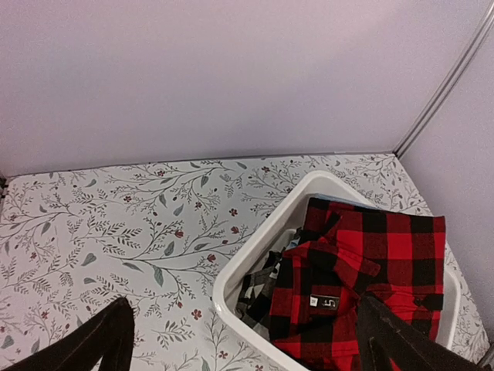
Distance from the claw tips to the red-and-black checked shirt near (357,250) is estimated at twenty-eight centimetres.
